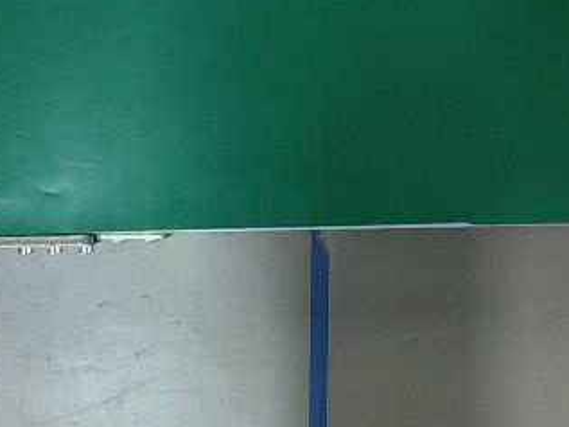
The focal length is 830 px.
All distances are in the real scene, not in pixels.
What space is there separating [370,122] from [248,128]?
55 mm

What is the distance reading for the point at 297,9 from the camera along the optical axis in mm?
374

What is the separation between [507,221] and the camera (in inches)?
15.03

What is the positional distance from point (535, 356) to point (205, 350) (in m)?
0.181

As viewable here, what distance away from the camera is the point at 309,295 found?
1.487 ft

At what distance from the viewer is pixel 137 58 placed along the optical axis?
0.374 m

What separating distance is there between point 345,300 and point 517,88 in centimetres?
14.6

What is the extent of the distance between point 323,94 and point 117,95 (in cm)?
9.3

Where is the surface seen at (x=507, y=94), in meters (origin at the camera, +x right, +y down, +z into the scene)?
(0.099, -0.053, 0.380)

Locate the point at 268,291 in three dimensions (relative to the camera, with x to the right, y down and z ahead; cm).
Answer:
(-0.9, 4.3, 45.3)

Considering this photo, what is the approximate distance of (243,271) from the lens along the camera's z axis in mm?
451

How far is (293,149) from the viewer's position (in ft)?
1.241

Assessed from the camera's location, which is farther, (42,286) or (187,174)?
(42,286)

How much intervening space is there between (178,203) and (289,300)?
10.5cm

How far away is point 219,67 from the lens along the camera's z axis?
0.375 meters

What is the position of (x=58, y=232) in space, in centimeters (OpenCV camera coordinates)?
(-10.4, 0.9, 37.8)

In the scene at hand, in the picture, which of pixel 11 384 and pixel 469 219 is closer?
pixel 469 219

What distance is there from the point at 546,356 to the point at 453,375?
0.052 meters

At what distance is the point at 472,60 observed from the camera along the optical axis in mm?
378

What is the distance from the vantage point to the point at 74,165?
0.376 meters
